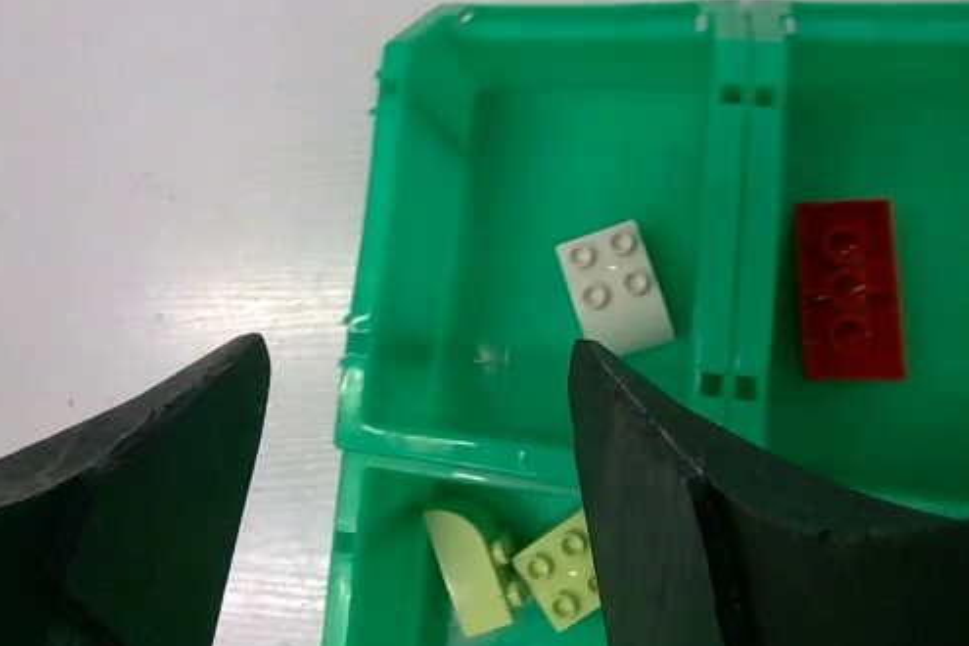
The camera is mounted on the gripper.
Prompt: Which way, left or right, should the view swing so the shot moves off the whitish brick near <617, 286> and onto the red brick near <846, 288>?
Response: right

Prompt: Looking at this photo, which side of the red brick near <846, 288> holds the whitish brick near <617, 286>, left or right?
Response: left

